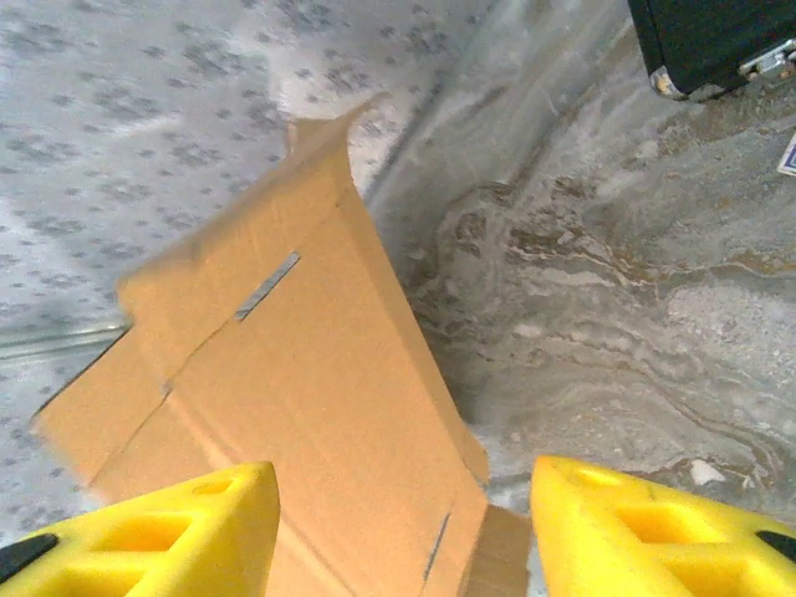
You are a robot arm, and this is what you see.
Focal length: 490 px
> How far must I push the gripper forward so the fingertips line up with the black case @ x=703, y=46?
21.5 centimetres.
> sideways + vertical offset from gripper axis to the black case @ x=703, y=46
Right 16.0 centimetres, up 8.4 centimetres.
